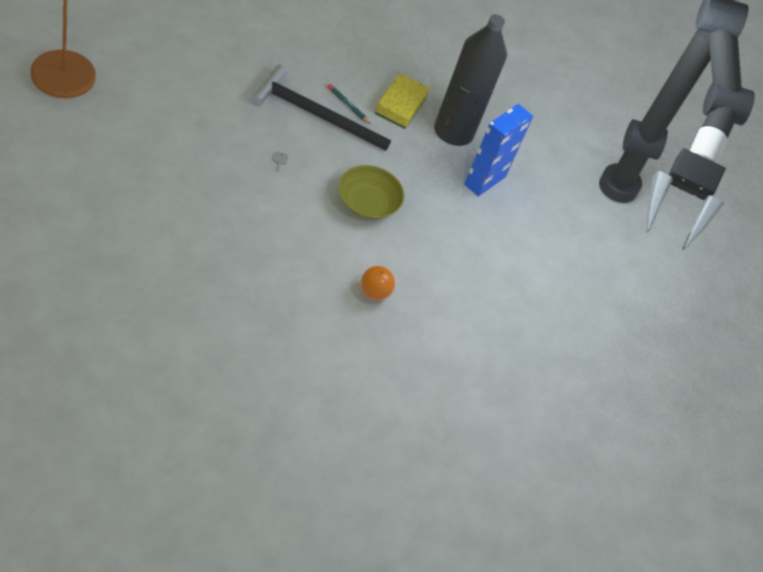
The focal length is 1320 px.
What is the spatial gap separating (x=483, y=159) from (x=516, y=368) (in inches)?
17.06

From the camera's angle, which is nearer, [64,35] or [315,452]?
[315,452]

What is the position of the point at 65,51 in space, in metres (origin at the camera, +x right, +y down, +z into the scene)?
(-0.608, -0.452, 2.547)

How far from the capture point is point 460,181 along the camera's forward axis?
2675 millimetres

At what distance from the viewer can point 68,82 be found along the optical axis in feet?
8.45

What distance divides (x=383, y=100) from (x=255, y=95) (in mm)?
266

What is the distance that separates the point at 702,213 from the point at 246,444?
2.875ft

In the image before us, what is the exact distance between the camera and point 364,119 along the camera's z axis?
106.58 inches

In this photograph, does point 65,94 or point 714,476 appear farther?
point 65,94

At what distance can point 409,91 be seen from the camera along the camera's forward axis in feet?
9.02

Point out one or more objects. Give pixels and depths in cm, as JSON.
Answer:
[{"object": "box", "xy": [498, 150], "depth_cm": 255.0}, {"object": "sponge", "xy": [402, 100], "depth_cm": 272.9}]

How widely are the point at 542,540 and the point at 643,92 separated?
3.829ft

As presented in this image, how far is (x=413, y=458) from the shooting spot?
227.1 centimetres

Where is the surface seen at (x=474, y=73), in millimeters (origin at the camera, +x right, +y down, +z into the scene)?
(180, -412, 2571)

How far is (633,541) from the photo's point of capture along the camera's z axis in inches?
89.39

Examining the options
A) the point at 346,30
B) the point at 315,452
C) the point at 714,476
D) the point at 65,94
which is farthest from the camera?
the point at 346,30

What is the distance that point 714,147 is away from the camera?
231.6 centimetres

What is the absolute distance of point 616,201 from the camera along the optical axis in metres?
2.73
